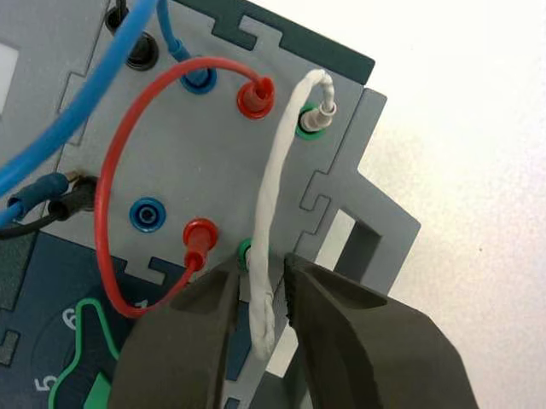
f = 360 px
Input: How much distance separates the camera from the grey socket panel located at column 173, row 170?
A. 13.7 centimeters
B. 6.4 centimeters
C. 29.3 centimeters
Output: A
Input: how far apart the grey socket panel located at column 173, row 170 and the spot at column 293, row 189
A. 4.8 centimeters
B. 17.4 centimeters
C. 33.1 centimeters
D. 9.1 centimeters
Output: A
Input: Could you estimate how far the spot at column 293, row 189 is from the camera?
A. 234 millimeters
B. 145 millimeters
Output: B
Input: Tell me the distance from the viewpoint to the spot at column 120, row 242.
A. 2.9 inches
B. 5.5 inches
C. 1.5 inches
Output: B
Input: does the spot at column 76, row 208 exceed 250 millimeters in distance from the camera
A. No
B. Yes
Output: A
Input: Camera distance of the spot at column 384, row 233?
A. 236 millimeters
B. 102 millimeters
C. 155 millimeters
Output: C
